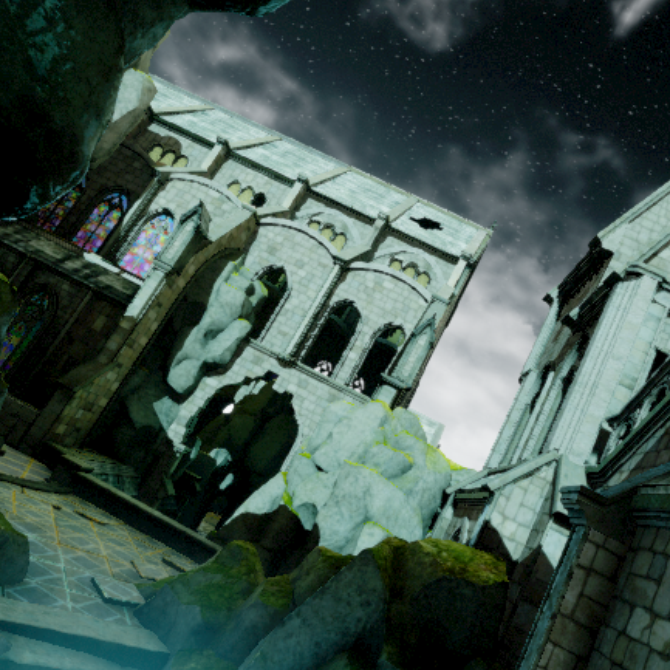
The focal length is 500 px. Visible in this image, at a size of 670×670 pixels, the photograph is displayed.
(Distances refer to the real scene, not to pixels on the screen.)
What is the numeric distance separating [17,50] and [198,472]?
32405 millimetres

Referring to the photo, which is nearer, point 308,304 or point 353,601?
point 353,601

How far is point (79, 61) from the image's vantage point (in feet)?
19.1

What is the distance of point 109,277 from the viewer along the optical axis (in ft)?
83.5

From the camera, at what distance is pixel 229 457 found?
126ft

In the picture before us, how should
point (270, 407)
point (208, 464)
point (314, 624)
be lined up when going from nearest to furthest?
point (314, 624)
point (208, 464)
point (270, 407)

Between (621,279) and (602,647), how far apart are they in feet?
31.9

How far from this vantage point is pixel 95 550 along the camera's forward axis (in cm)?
1351

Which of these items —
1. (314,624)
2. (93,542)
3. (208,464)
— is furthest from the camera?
(208,464)

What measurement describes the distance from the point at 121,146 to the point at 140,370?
15.1 metres

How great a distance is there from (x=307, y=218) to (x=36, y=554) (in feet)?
84.6

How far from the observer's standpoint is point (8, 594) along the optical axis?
931cm

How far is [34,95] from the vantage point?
17.8 feet

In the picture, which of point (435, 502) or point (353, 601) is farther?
point (435, 502)

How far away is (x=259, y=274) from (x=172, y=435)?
9.80m

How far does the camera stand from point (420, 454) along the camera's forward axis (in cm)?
1822

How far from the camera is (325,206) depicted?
111 ft

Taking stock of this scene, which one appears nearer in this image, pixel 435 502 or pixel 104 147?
pixel 435 502

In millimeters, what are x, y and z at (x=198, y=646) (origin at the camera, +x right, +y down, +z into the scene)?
(-2687, 6226, 9622)

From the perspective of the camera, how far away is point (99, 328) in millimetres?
23888

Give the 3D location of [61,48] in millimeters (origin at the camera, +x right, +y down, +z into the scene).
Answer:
(-2700, -2827, 5573)

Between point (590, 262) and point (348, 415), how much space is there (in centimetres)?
1098

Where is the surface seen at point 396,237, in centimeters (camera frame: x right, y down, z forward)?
(418, -619, 3270)
